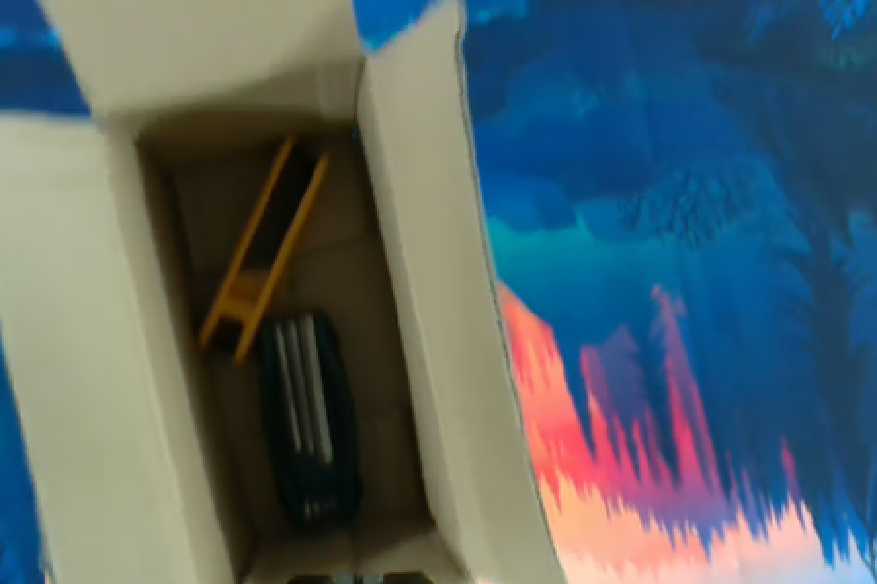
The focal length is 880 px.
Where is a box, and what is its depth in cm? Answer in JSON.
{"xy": [112, 196], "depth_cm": 33.7}
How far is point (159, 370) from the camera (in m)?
0.352
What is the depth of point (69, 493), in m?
0.309
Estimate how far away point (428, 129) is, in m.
0.311
